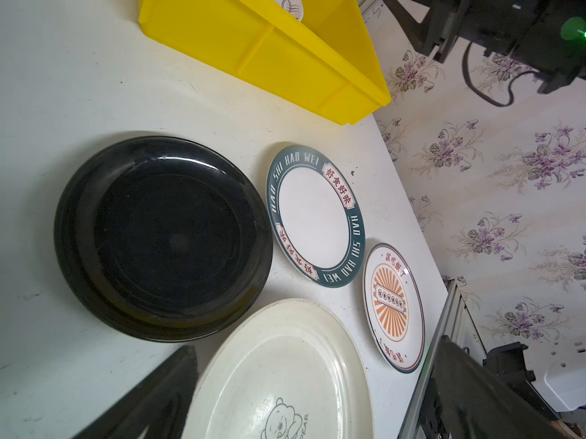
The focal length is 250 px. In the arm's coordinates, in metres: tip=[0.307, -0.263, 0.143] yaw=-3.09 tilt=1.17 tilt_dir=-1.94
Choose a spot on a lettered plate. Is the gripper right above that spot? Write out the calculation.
Lettered plate: at (312, 203)
Where the gripper would land: (187, 366)
Error right in the image: about 0.113 m
Error up in the image: about 0.177 m
Image right, in the arm's axes = (cos(yaw), sin(yaw)) = (cos(-3.09), sin(-3.09)) = (-0.999, -0.052)
Image up, in the arm's axes = (-sin(yaw), cos(yaw)) = (0.052, -0.999)
Move = error right * image right + error up * image up = 0.113 * (-0.999, -0.052) + 0.177 * (0.052, -0.999) = (-0.104, -0.183) m
Target = tip + move = (0.307, -0.263) + (-0.104, -0.183) = (0.203, -0.446) m
Length of the move = sqrt((-0.104)^2 + (-0.183)^2) = 0.210 m
Lined up (within 0.02 m)? 0.210 >= 0.02, so no
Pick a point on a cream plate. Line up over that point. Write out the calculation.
Cream plate: at (283, 383)
Where the gripper would land: (187, 366)
Error right in the image: about 0.085 m
Error up in the image: about -0.012 m
Image right, in the arm's axes = (cos(yaw), sin(yaw)) = (cos(-3.09), sin(-3.09)) = (-0.999, -0.052)
Image up, in the arm's axes = (-sin(yaw), cos(yaw)) = (0.052, -0.999)
Move = error right * image right + error up * image up = 0.085 * (-0.999, -0.052) + (-0.012) * (0.052, -0.999) = (-0.086, 0.008) m
Target = tip + move = (0.307, -0.263) + (-0.086, 0.008) = (0.221, -0.255) m
Length of the move = sqrt((-0.086)^2 + 0.008^2) = 0.086 m
Already lined up (within 0.02 m)? 0.086 >= 0.02, so no
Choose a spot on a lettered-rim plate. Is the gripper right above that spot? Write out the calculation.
Lettered-rim plate: at (297, 156)
Where the gripper would land: (187, 366)
Error right in the image: about 0.079 m
Error up in the image: about 0.228 m
Image right, in the arm's axes = (cos(yaw), sin(yaw)) = (cos(-3.09), sin(-3.09)) = (-0.999, -0.052)
Image up, in the arm's axes = (-sin(yaw), cos(yaw)) = (0.052, -0.999)
Move = error right * image right + error up * image up = 0.079 * (-0.999, -0.052) + 0.228 * (0.052, -0.999) = (-0.067, -0.232) m
Target = tip + move = (0.307, -0.263) + (-0.067, -0.232) = (0.240, -0.495) m
Length of the move = sqrt((-0.067)^2 + (-0.232)^2) = 0.241 m
Lined up (within 0.02 m)? 0.241 >= 0.02, so no
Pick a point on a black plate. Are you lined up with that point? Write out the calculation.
Black plate: at (163, 235)
Where the gripper would land: (187, 366)
Error right in the image: about -0.041 m
Error up in the image: about 0.081 m
Image right, in the arm's axes = (cos(yaw), sin(yaw)) = (cos(-3.09), sin(-3.09)) = (-0.999, -0.052)
Image up, in the arm's axes = (-sin(yaw), cos(yaw)) = (0.052, -0.999)
Move = error right * image right + error up * image up = -0.041 * (-0.999, -0.052) + 0.081 * (0.052, -0.999) = (0.045, -0.079) m
Target = tip + move = (0.307, -0.263) + (0.045, -0.079) = (0.352, -0.342) m
Length of the move = sqrt(0.045^2 + (-0.079)^2) = 0.091 m
Lined up (within 0.02 m)? 0.091 >= 0.02, so no
